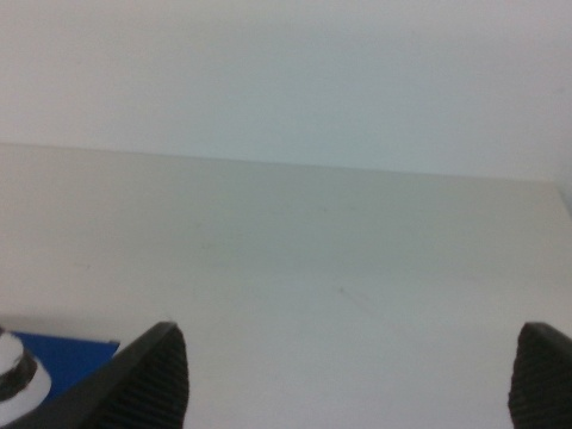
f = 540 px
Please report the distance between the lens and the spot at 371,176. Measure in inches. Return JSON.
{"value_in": 25.3}
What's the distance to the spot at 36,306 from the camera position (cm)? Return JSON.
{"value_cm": 45.9}
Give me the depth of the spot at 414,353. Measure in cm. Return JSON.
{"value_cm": 40.3}
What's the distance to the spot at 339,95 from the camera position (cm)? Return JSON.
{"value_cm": 60.8}
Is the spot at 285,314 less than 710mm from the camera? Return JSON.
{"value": true}
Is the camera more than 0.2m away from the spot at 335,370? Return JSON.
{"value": true}
